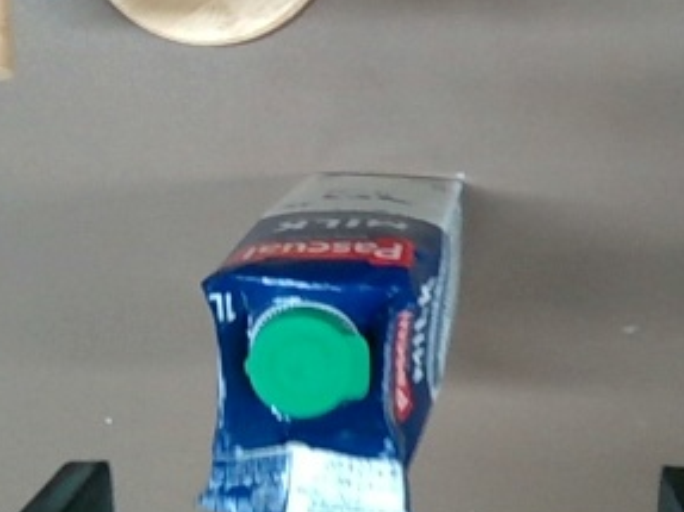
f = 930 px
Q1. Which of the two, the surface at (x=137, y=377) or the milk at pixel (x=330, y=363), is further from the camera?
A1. the surface at (x=137, y=377)

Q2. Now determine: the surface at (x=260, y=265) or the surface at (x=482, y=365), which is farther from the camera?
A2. the surface at (x=482, y=365)

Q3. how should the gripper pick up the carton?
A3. Grip it gently by two opposite sides and keep it level, since squeezing too hard could crush it.

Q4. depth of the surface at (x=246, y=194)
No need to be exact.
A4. approx. 470mm

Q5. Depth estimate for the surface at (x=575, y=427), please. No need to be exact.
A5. approx. 474mm

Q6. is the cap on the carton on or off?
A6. on, looks closed

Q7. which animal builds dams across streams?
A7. Beavers build dams out of branches and mud.

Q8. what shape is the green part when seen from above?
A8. It's roughly circular, with a small bump on one side.

